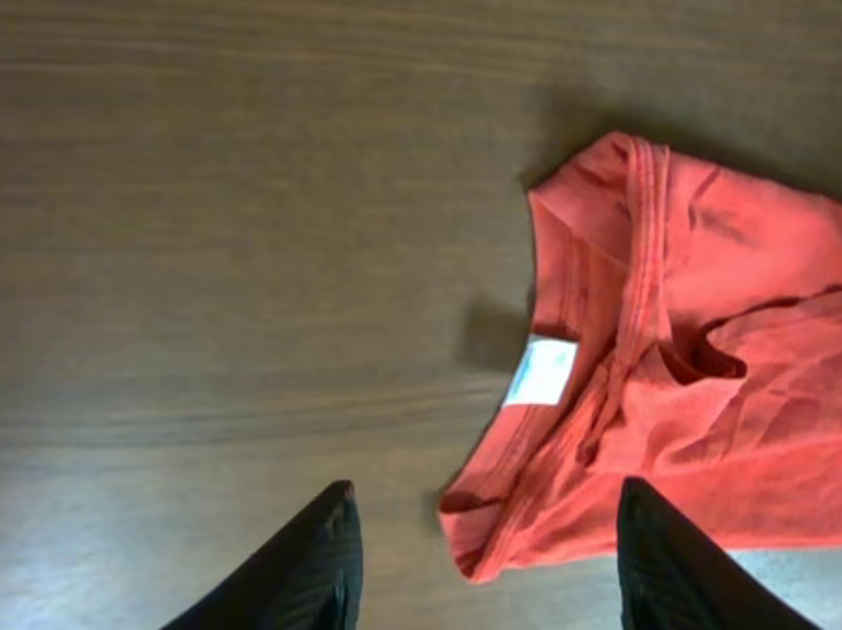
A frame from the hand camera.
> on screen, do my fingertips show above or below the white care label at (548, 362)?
The fingertips appear below the white care label at (548, 362) in the image.
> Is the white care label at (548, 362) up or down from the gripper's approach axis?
Move the gripper down.
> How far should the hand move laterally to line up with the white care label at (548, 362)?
My estimate is 0.026 m to the right.
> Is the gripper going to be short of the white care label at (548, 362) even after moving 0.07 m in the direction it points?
Yes.
